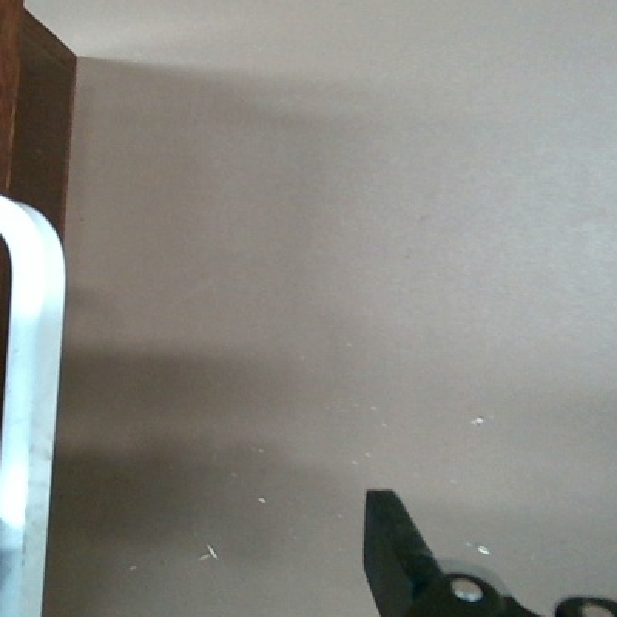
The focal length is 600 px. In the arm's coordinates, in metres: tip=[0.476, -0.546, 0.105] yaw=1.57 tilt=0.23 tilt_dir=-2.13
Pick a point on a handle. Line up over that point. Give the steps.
Handle: at (31, 241)
Where the gripper would land: (253, 436)
Gap right in the picture ≈ -0.026 m
Gap up in the picture ≈ 0.074 m
Picture right, in the arm's axes = (cos(yaw), sin(yaw)) = (cos(1.57), sin(1.57)) = (0.001, 1.000)
Picture up, in the arm's axes = (-sin(yaw), cos(yaw)) = (-1.000, 0.001)
Move = gap right × picture right + gap up × picture up = -0.026 × (0.001, 1.000) + 0.074 × (-1.000, 0.001) = (-0.074, -0.026) m
Goal = tip + move = (0.476, -0.546) + (-0.074, -0.026) = (0.402, -0.572) m
Length of the move = √((-0.074)² + (-0.026)²) = 0.078 m
Lined up already (within 0.02 m)? 0.078 ≥ 0.02, so no
